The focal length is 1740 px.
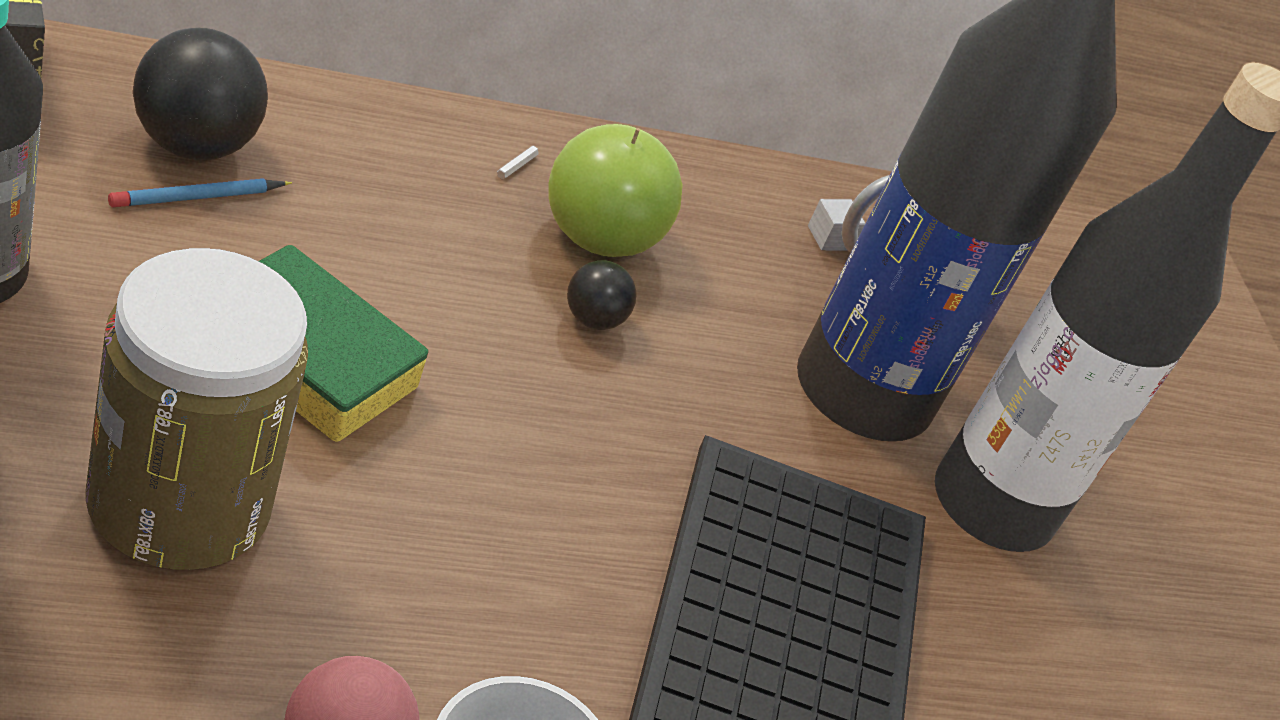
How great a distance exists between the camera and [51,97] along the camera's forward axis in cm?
100.9

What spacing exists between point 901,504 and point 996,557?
60 millimetres

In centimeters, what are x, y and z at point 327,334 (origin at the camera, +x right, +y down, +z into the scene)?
(-16.1, -1.3, 89.7)

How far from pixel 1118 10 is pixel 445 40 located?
6.608 ft

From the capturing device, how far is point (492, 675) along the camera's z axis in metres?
0.81

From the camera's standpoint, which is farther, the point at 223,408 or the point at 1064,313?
the point at 1064,313

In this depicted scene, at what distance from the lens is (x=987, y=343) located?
1.11 m

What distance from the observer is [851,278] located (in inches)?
38.26

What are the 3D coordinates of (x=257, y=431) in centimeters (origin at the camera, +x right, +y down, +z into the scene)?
(-16.4, 3.1, 74.8)

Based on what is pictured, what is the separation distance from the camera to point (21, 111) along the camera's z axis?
0.81m

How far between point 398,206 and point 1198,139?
1.497ft

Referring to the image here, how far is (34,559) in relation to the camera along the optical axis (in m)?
0.78

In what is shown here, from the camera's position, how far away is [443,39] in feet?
4.96

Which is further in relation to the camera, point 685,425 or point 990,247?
point 685,425

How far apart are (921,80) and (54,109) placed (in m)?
0.85

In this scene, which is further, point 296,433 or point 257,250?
point 257,250

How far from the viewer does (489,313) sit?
0.99 metres

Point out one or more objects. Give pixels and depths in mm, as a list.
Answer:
- jar (194, 407): 725 mm
